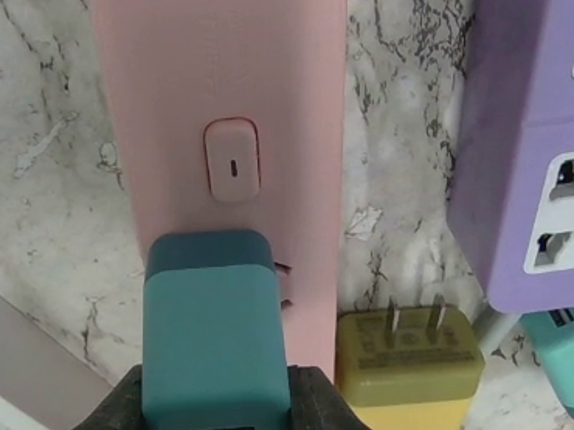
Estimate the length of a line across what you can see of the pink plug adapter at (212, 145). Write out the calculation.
Real size ≈ 4.2 cm
Endpoints: (118, 145), (342, 145)
Size in pixels = 342 − 118 = 224 px
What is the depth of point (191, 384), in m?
0.115
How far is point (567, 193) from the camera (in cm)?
14.5
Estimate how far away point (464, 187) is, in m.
0.169
